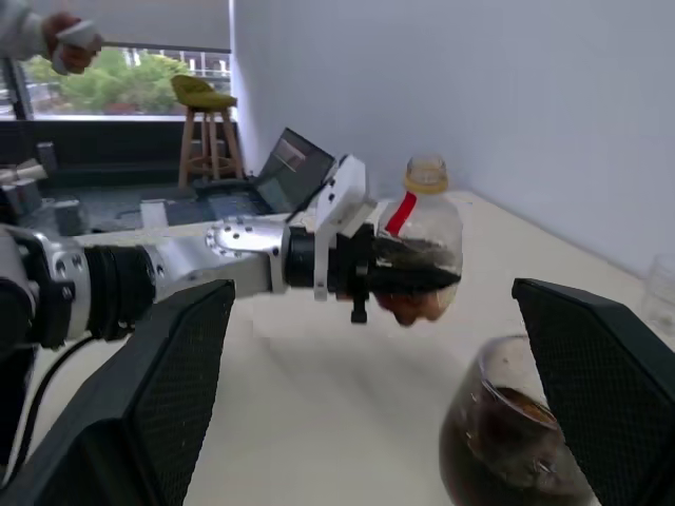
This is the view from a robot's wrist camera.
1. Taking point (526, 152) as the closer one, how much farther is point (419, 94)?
21.6 cm
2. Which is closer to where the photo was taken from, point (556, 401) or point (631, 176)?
point (556, 401)
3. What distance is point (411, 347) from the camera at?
43.9 cm
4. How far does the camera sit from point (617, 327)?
7.1 cm
